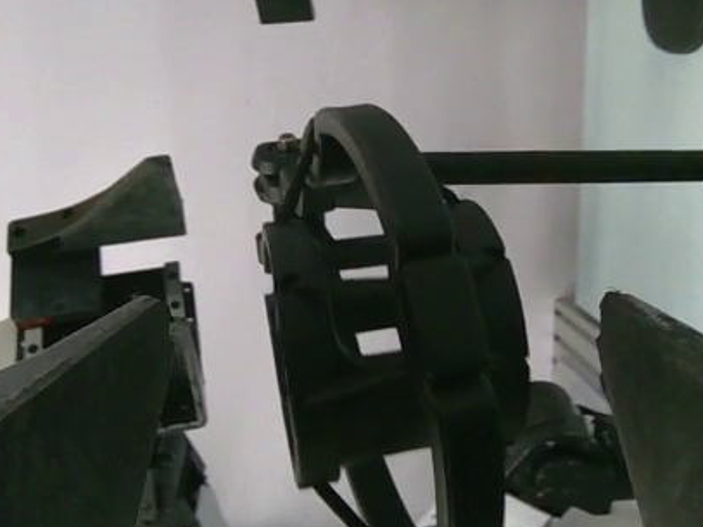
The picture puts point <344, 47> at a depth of seventy-nine centimetres.
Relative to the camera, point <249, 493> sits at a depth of eighty-eight centimetres.
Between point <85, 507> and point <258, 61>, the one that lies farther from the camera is point <258, 61>.
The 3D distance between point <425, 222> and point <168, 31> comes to seventy-three centimetres.
